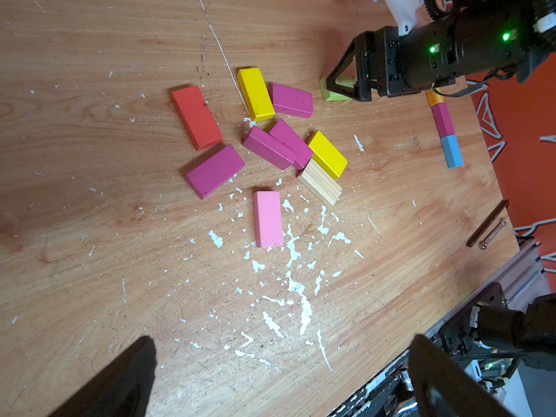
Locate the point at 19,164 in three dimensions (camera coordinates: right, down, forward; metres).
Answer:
(-0.217, -0.034, 0.214)

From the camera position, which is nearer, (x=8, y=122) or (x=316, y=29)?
(x=8, y=122)

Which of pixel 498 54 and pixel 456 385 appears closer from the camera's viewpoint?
pixel 456 385

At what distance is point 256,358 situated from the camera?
0.27m

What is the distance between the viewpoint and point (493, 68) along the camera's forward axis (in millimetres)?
244

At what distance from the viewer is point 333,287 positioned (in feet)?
1.07

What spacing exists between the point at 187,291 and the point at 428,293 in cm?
36.5

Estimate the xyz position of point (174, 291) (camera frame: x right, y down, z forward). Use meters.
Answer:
(-0.101, 0.076, 0.250)

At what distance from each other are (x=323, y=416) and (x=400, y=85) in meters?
0.37

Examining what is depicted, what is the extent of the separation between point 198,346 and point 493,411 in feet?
0.80

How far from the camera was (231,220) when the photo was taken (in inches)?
11.16

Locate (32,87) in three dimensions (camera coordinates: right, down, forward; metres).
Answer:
(-0.217, -0.100, 0.225)

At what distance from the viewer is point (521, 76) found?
230 mm

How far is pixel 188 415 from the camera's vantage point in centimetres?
24.0

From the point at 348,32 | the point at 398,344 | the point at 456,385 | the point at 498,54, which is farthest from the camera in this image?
the point at 348,32

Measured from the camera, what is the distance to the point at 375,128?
40.3cm

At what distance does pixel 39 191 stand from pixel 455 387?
29.8cm

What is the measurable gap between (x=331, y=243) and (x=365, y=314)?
10.3 cm

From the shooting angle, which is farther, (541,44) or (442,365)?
(541,44)

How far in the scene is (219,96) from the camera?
0.979 ft

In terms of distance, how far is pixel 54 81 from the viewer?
0.762ft

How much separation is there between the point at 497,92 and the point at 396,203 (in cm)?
42.3

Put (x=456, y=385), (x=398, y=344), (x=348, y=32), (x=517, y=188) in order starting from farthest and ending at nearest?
(x=517, y=188) > (x=348, y=32) > (x=398, y=344) > (x=456, y=385)
